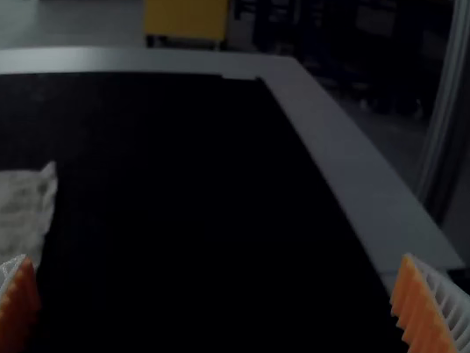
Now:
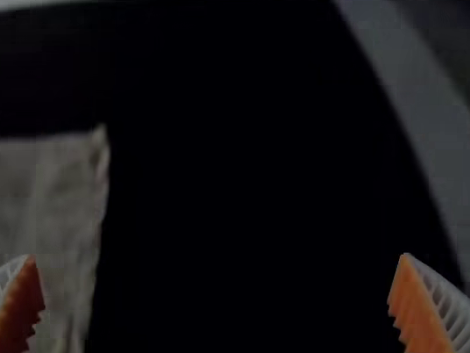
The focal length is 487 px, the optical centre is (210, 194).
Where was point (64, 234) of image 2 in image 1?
[11, 240]
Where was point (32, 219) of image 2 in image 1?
out of view
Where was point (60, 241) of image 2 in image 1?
[6, 246]
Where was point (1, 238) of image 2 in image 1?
out of view
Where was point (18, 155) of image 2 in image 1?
out of view
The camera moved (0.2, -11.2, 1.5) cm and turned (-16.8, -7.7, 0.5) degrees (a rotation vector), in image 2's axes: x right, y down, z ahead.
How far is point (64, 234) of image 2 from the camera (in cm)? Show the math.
In image 1: (11, 240)
Lens distortion: too large to triangulate
Estimated depth ≈ 40.1 cm
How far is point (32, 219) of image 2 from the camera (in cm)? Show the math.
In image 1: out of view, so can't triangulate
Estimated depth ≈ 41.2 cm
